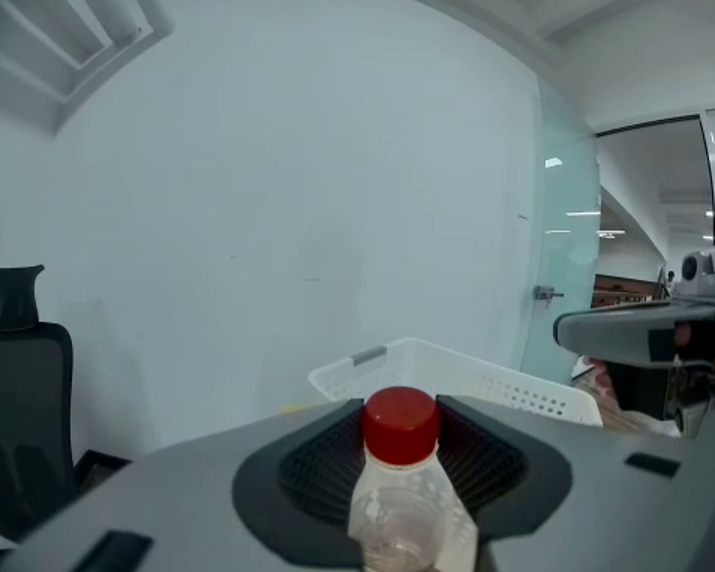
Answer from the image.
What distance separates the point at <456, 110> from the camera (inches)?

I'd say 31.8 in.

The door near <573, 279> and the empty white plastic basket near <466, 378>: which of them is farther from the lens?

The door is farther.

Could you check which is nearer to the camera, the point at <555, 126> or the point at <576, 336>?

The point at <576, 336>.

How much distance separates the camera from the point at <344, 336> (inches)?

Roughly 33.8 in.

What distance is the point at <451, 141> from the camera at (inches)?

32.7 in from the camera.

